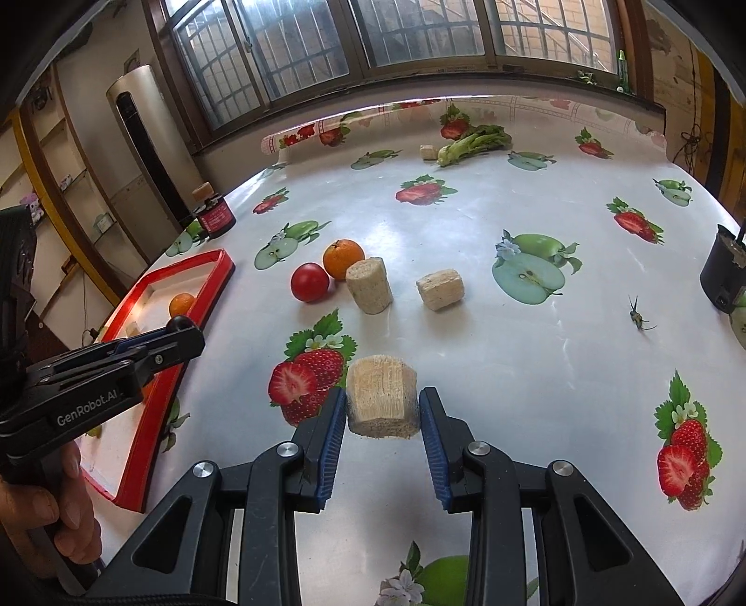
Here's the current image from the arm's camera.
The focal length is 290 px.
Is the tomato at (x=309, y=283) narrow enough to fit between fingers with a 13 millimetres opening? True or false? false
Is the beige cut block at (x=382, y=386) thinner than 12 millimetres across? True or false? false
If the tomato at (x=309, y=283) stays put, does the beige cut block at (x=382, y=386) need a nudge closer to the camera or farther from the camera to meet it? farther
Would a robot that picked up the orange at (x=343, y=253) and carried it to the beige cut block at (x=382, y=386) need to move it farther from the camera or closer to the camera? closer
Down or up in the picture: which way must the tomato at (x=309, y=283) go to end up at the beige cut block at (x=382, y=386)? down
To get the orange at (x=343, y=253) to the beige cut block at (x=382, y=386), which way does it have to go in the frame: down or up? down
